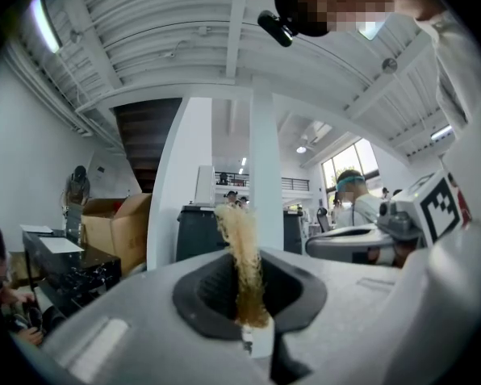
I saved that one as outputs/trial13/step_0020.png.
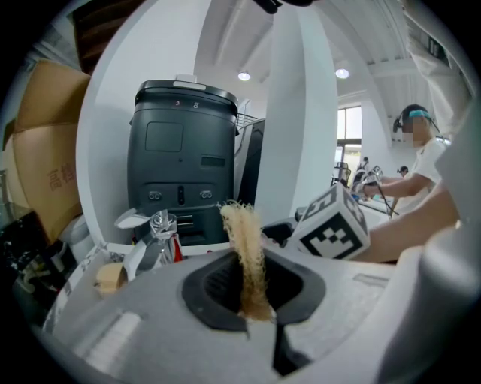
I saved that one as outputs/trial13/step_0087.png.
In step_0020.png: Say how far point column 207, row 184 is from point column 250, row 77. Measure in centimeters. 174 centimeters
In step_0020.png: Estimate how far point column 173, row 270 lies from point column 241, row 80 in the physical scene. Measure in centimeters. 172 centimeters
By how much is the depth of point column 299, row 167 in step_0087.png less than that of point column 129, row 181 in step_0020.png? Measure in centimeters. 174 centimeters
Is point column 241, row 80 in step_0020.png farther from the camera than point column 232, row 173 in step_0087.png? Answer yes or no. yes
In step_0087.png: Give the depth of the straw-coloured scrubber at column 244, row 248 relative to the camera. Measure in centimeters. 8 centimeters
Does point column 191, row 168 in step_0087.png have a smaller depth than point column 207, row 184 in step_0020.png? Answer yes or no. yes
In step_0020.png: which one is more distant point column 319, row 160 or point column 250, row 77 point column 319, row 160
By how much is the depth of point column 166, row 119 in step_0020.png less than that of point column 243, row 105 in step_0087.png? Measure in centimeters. 322 centimeters
